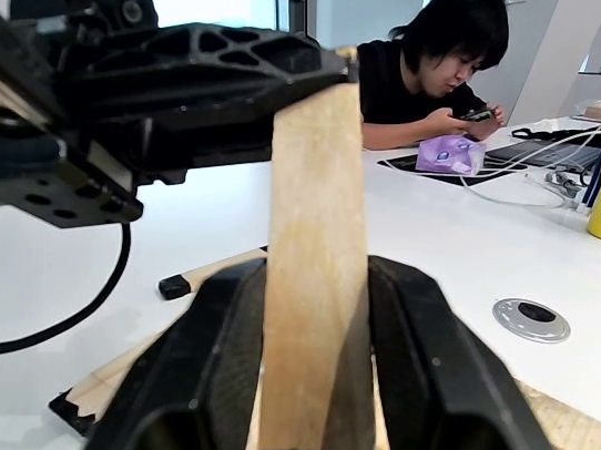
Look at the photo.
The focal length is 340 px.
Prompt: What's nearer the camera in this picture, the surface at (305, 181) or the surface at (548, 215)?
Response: It's the surface at (305, 181).

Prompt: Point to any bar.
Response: (314, 228)

